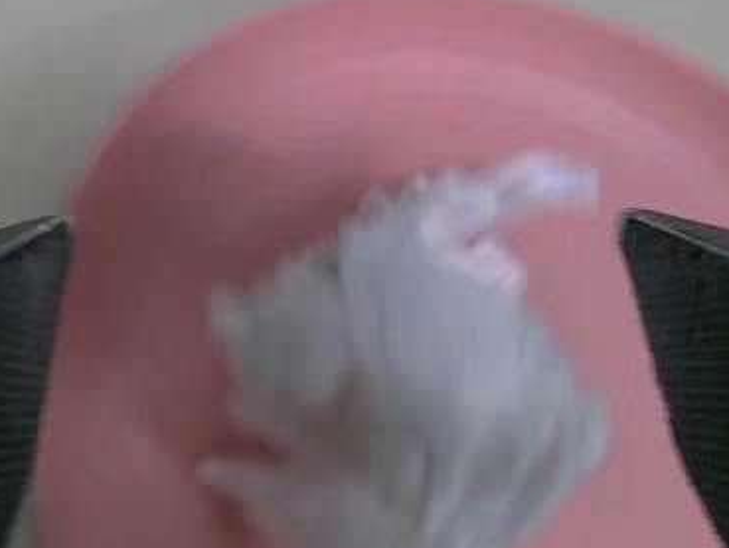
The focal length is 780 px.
Operator: Estimate the distance that separates the surface at 483,147 and the surface at 307,495.
Robot: The estimated distance from the surface at 307,495 to the surface at 483,147 is 10.5 cm.
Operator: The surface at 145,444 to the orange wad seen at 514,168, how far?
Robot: This image doesn't seem to have an orange wad in it.
Operator: Estimate how far from the lens the white crumpled wad seen at 404,388 is.
Robot: The camera sees the white crumpled wad seen at 404,388 at a depth of 15.9 cm.
Operator: From where this photo was taken, how far away is the surface at 390,135?
Robot: As far as I can tell, the surface at 390,135 is 19.9 cm from the camera.
